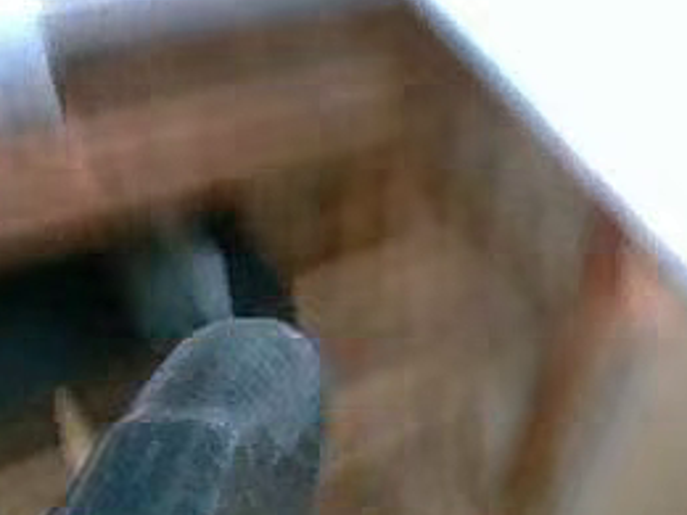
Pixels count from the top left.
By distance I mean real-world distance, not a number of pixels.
point x=99, y=495 → point x=590, y=389 length: 580 millimeters
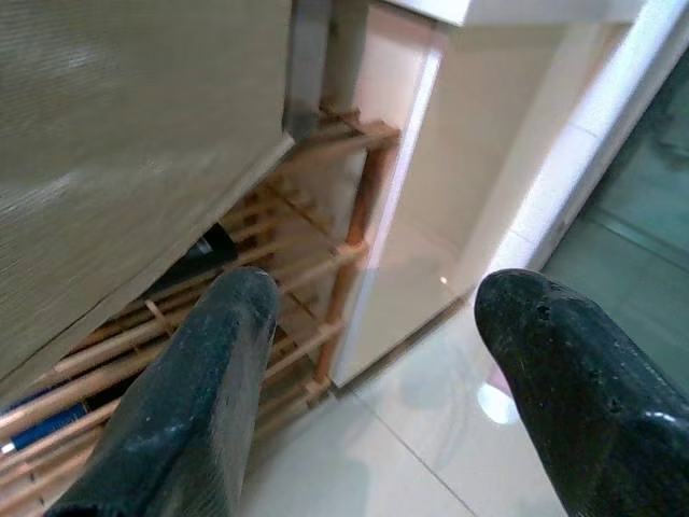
point x=364, y=109 → point x=554, y=415 length: 509 millimeters
